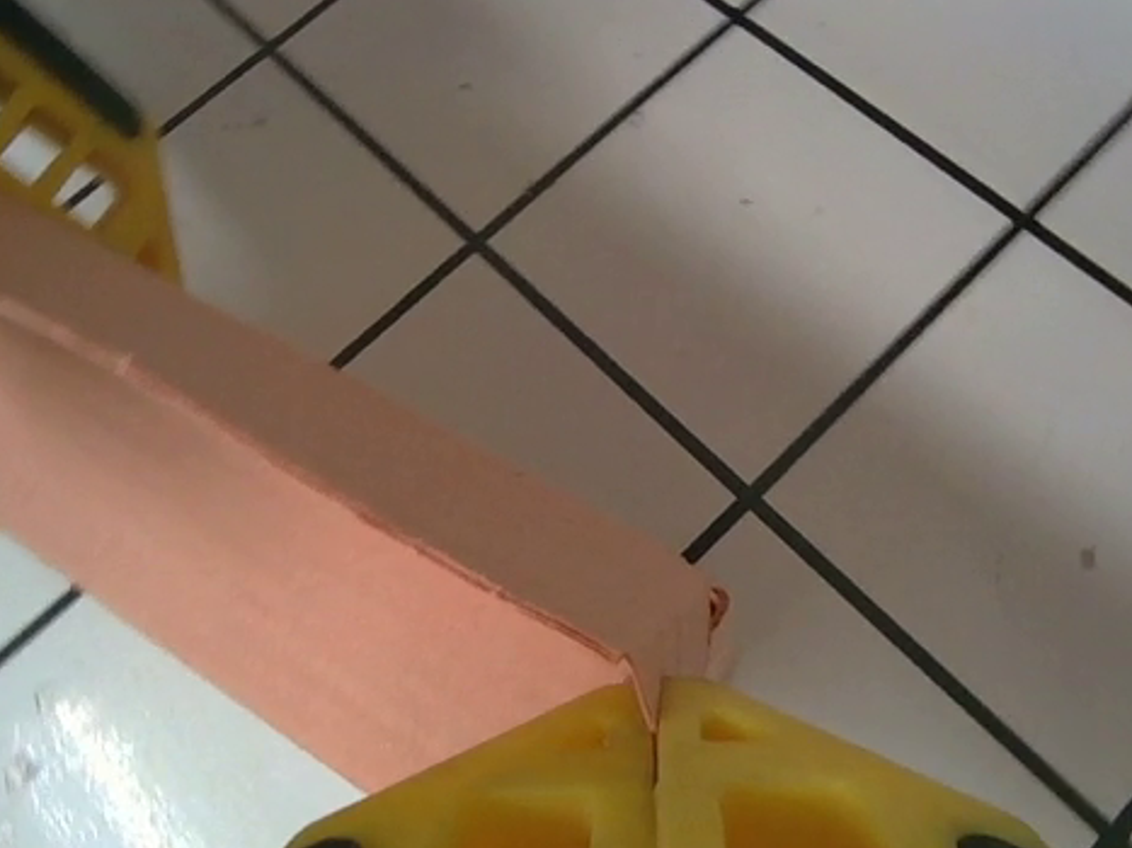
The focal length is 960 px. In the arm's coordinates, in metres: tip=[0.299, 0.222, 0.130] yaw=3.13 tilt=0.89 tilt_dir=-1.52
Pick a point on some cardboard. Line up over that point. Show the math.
Cardboard: at (372, 580)
Going straight down, the gripper lands at: (697, 783)
Error right in the image ≈ -0.033 m
Error up in the image ≈ 0.018 m
Image right, in the arm's axes = (cos(yaw), sin(yaw)) = (cos(3.13), sin(3.13)) = (-1.000, 0.012)
Image up, in the arm's axes = (-sin(yaw), cos(yaw)) = (-0.012, -1.000)
Move = error right * image right + error up * image up = -0.033 * (-1.000, 0.012) + 0.018 * (-0.012, -1.000) = (0.033, -0.018) m
Target = tip + move = (0.299, 0.222) + (0.033, -0.018) = (0.332, 0.204) m
Distance to move = sqrt(0.033^2 + (-0.018)^2) = 0.038 m
Lined up to begin with (within 0.02 m)? 0.038 >= 0.02, so no
